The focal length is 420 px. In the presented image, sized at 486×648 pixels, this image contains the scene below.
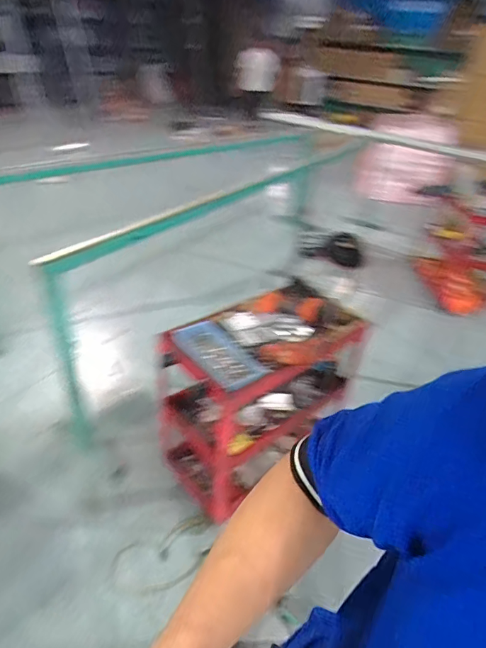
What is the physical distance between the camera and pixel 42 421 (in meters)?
1.720

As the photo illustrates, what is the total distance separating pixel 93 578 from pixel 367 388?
1.440m

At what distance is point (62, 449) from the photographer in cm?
166.1

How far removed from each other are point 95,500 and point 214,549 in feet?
4.417

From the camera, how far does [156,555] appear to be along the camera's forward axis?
1.368m

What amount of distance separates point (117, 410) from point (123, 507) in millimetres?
427

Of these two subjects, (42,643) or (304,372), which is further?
(304,372)

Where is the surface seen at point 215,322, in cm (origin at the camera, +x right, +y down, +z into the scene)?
(-9.1, -0.6, 136.8)

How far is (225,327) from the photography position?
1338mm

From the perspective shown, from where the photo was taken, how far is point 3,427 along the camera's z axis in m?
1.679

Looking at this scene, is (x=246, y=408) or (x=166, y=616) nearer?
(x=166, y=616)

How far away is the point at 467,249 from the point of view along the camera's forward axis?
8.377ft

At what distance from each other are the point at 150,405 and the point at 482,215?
2168 mm

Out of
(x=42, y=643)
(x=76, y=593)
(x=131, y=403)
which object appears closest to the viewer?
(x=42, y=643)

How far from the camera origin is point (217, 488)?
1.451m

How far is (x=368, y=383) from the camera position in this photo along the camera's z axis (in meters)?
2.127

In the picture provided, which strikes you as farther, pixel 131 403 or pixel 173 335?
pixel 131 403

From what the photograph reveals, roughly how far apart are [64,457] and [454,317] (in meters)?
2.345

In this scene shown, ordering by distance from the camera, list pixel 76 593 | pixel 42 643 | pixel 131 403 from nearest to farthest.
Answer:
1. pixel 42 643
2. pixel 76 593
3. pixel 131 403

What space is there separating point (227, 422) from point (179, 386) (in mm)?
516

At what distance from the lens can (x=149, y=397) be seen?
5.940 ft

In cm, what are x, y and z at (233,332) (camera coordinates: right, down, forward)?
(-3.0, 2.5, 131.1)

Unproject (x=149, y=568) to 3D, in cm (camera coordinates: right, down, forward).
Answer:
(-29.5, 77.4, 132.7)
